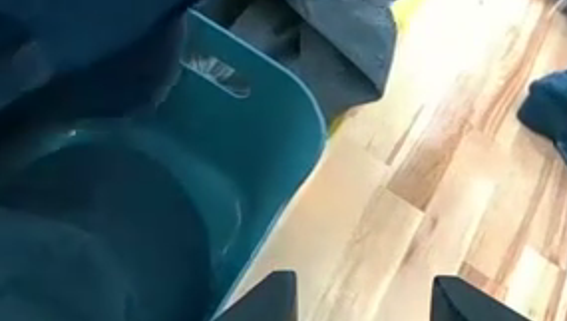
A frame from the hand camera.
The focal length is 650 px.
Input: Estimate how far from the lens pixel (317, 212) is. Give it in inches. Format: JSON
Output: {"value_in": 19.5}
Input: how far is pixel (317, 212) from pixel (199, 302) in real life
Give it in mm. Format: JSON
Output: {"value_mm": 126}
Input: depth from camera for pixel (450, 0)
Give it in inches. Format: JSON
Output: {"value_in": 26.8}
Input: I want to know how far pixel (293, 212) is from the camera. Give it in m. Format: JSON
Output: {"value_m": 0.490}
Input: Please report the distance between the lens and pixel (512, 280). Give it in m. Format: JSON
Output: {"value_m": 0.510}
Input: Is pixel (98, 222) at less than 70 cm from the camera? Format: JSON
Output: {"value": true}
